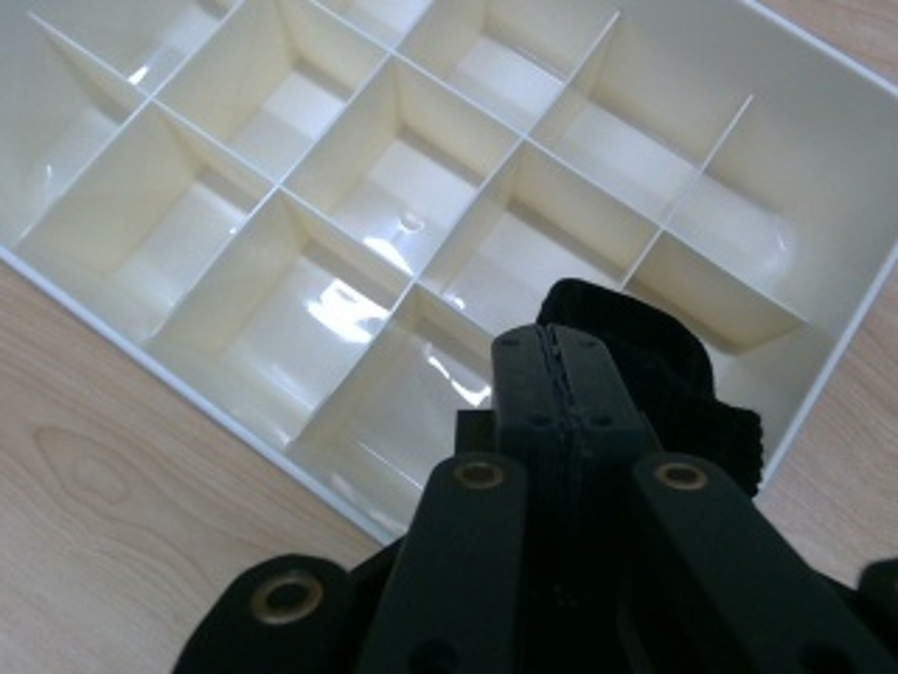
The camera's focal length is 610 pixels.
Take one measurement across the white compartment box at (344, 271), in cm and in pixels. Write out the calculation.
True size: about 24.2 cm
Opposite edges: (21, 271), (888, 271)
Size in pixels = 888 - 21 = 867 px
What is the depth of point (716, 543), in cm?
5.9
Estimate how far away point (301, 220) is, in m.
0.229
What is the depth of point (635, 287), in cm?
24.7
